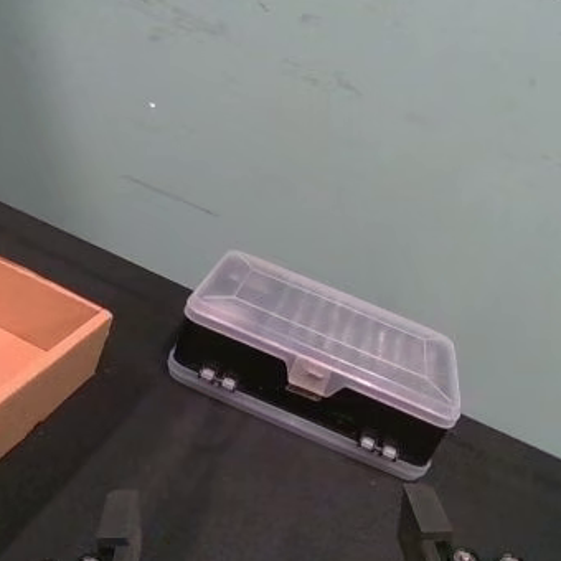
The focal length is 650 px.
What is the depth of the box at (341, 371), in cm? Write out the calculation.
Physical size ≈ 15.2 cm
Edge pixels: (187, 306), (456, 420)
Apparent size = √((456 − 187)² + (420 − 306)²) = 292 px
Depth = focal length × physical size / apparent size = 650 × 15.2 / 292 = 33.8 cm
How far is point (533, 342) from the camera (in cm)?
64.0
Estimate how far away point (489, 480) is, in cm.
37.7
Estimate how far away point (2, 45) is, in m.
0.727
